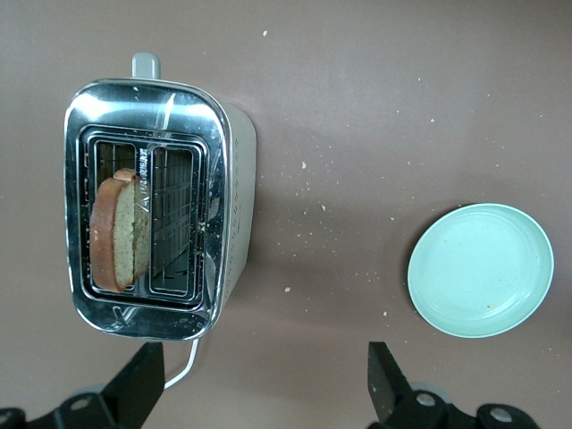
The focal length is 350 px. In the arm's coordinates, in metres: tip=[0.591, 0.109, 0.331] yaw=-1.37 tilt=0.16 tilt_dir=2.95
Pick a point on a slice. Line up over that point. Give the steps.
Slice: pixel (120, 246)
Where the gripper would land: (295, 206)
Error right in the picture ≈ -0.138 m
Error up in the picture ≈ 0.013 m (measured in the arm's xy plane; from this camera angle, the point appears below the landing spot)
Picture right, in the arm's axes = (cos(yaw), sin(yaw)) = (cos(-1.37), sin(-1.37)) = (0.199, -0.980)
Picture up, in the arm's axes = (-sin(yaw), cos(yaw)) = (0.980, 0.199)
Move = error right × picture right + error up × picture up = -0.138 × (0.199, -0.980) + 0.013 × (0.980, 0.199) = (-0.015, 0.138) m
Target = tip + move = (0.591, 0.109) + (-0.015, 0.138) = (0.576, 0.247) m
Length of the move = √((-0.015)² + 0.138²) = 0.139 m
Lined up before the move (within 0.02 m)? 0.139 ≥ 0.02, so no
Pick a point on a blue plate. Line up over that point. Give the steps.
Blue plate: pixel (479, 276)
Where the gripper would land: (295, 206)
Error right in the picture ≈ 0.265 m
Error up in the picture ≈ -0.106 m
Picture right, in the arm's axes = (cos(yaw), sin(yaw)) = (cos(-1.37), sin(-1.37)) = (0.199, -0.980)
Picture up, in the arm's axes = (-sin(yaw), cos(yaw)) = (0.980, 0.199)
Move = error right × picture right + error up × picture up = 0.265 × (0.199, -0.980) + (-0.106) × (0.980, 0.199) = (-0.051, -0.281) m
Target = tip + move = (0.591, 0.109) + (-0.051, -0.281) = (0.540, -0.172) m
Length of the move = √((-0.051)² + (-0.281)²) = 0.286 m
Lined up before the move (within 0.02 m)? 0.286 ≥ 0.02, so no
